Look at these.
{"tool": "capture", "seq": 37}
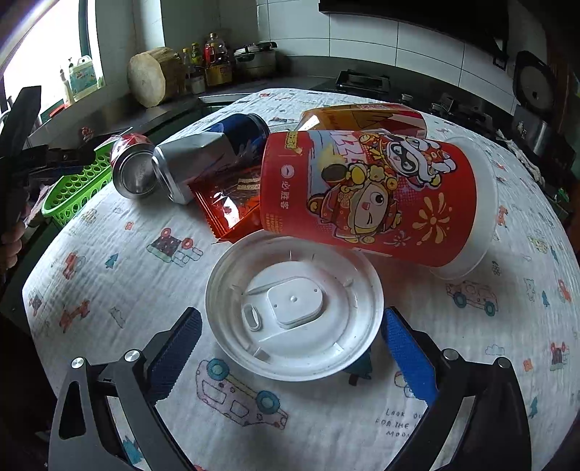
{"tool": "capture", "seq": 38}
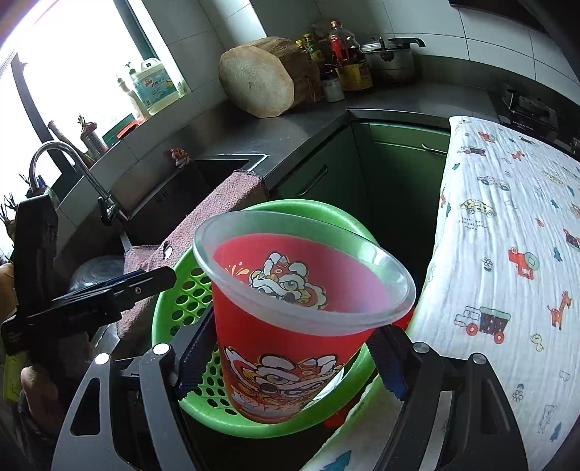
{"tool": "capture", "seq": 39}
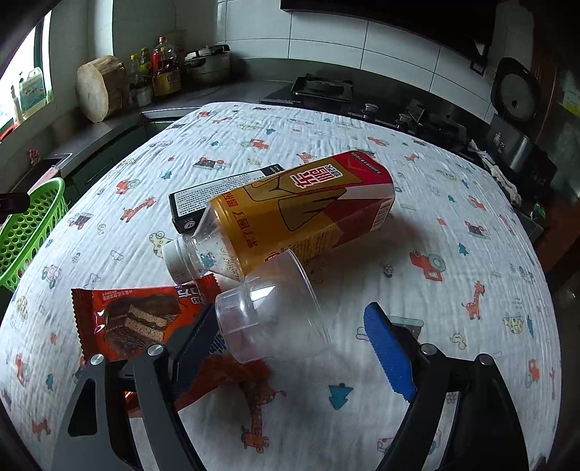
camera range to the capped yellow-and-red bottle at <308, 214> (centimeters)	14
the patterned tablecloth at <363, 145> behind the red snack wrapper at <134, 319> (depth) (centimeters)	25
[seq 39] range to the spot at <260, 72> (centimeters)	82
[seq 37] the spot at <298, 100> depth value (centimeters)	44
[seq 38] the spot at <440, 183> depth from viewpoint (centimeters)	52
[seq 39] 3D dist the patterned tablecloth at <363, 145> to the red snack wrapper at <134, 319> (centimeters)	39
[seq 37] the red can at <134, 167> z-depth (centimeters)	18
